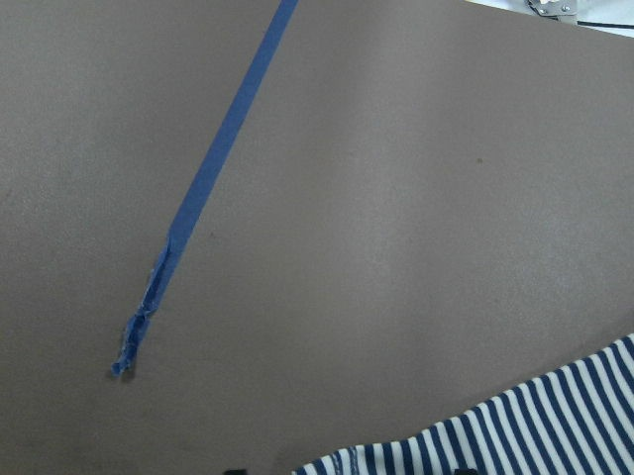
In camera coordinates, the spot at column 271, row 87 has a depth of 9.5 inches.
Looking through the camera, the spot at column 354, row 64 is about 9.8 inches away.
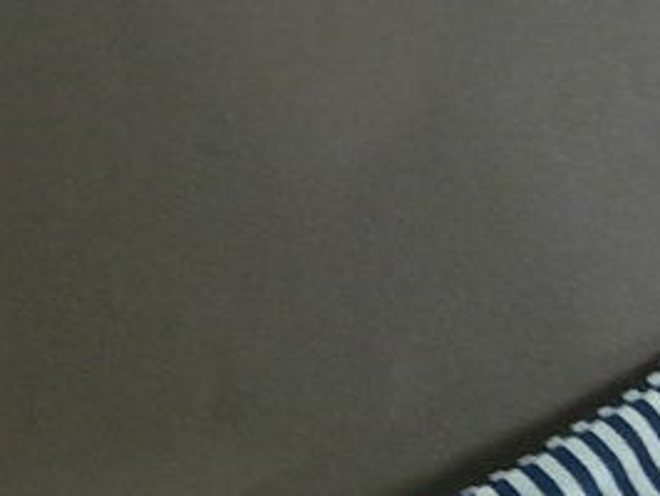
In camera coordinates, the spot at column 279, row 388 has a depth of 8.1 inches.
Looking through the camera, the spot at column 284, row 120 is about 8.2 inches away.
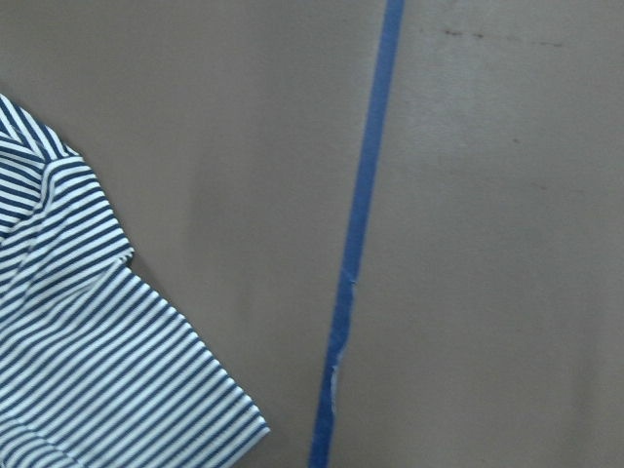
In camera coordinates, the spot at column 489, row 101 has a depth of 9.8 inches.
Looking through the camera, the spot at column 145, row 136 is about 10.4 inches away.
